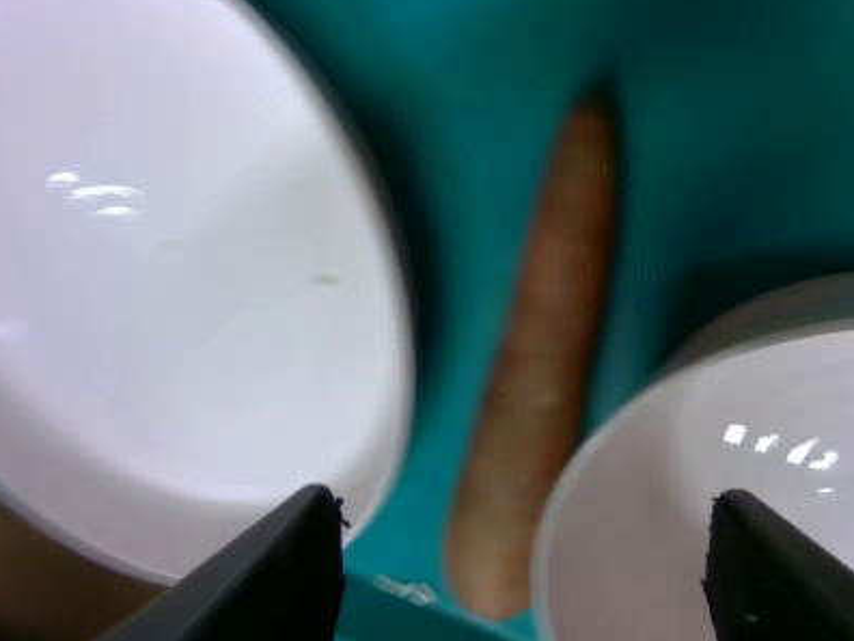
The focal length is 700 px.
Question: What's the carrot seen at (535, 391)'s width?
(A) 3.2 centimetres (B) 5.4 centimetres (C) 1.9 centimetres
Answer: C

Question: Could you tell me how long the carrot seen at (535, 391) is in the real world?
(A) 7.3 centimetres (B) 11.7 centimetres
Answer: B

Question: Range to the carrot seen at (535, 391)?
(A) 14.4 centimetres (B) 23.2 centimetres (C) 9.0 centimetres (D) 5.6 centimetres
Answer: A

